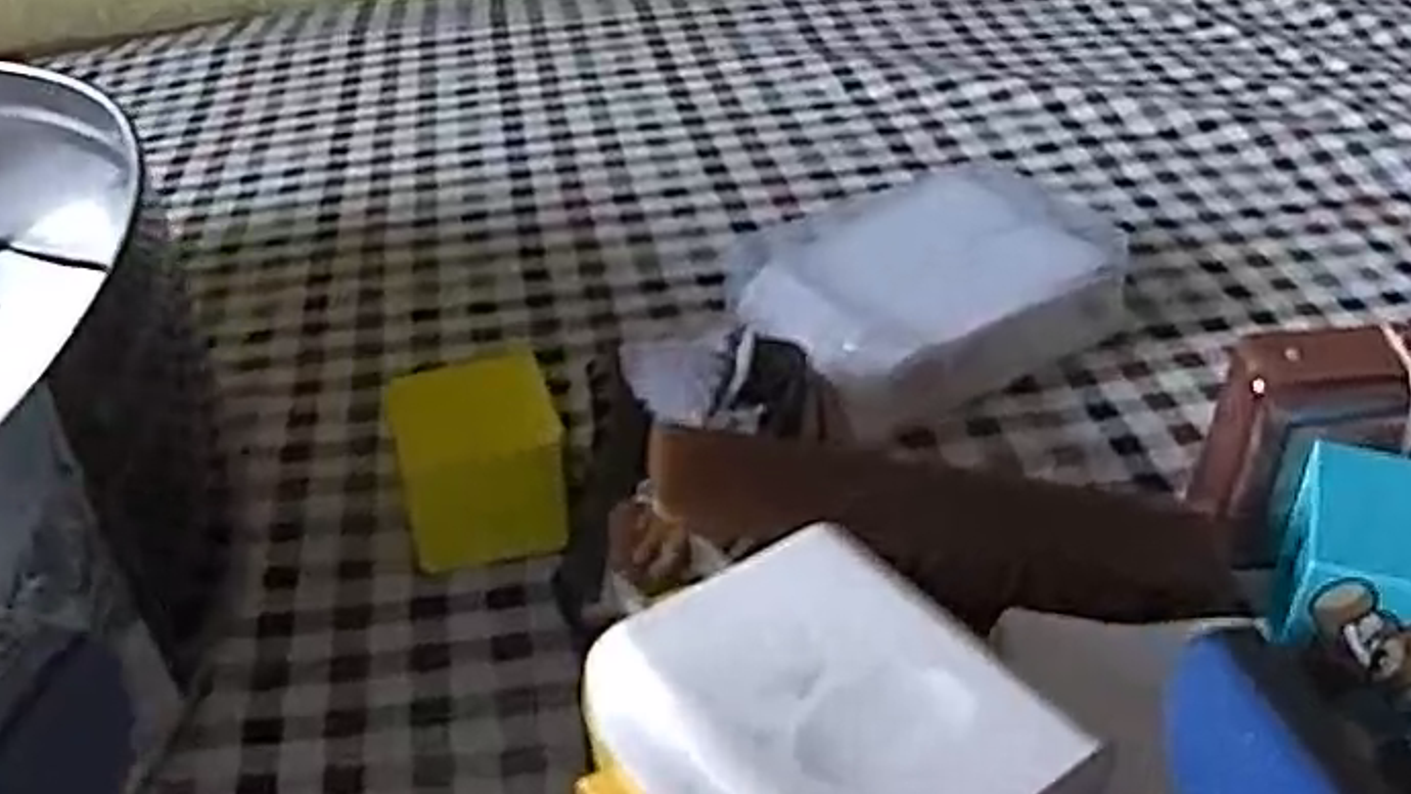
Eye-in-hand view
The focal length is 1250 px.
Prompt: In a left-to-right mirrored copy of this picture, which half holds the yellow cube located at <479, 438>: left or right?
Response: Right.

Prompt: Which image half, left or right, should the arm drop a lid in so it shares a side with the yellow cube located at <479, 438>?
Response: Left.

